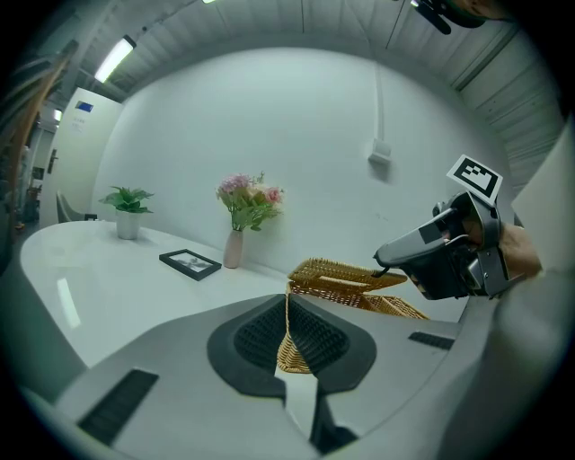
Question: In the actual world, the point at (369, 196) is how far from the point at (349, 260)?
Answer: 28.0 centimeters.

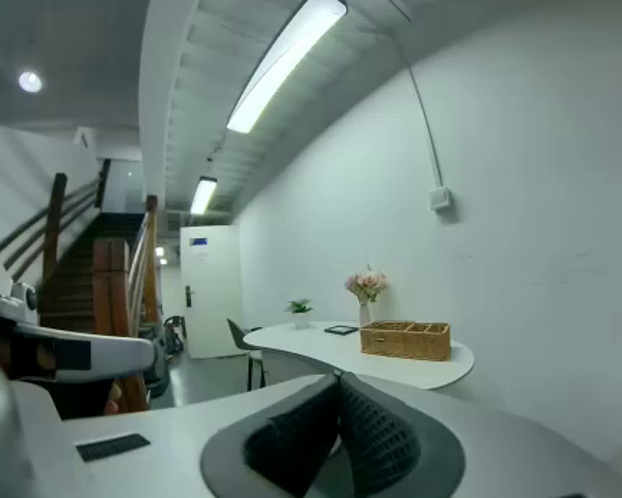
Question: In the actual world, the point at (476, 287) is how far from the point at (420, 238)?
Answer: 35.1 centimeters.

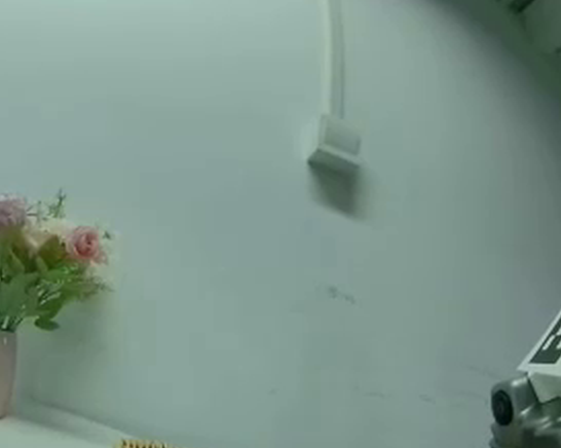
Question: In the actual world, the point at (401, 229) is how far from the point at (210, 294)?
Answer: 42.4 centimeters.

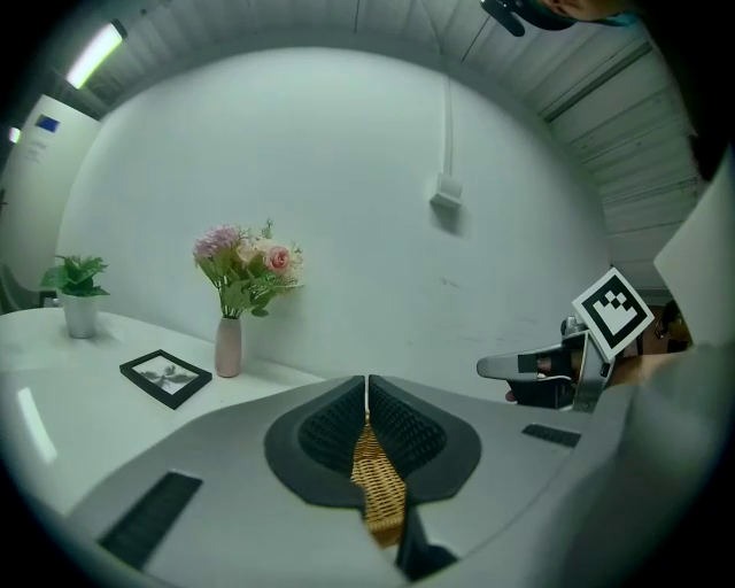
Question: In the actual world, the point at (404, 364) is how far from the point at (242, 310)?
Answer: 43.6 centimeters.

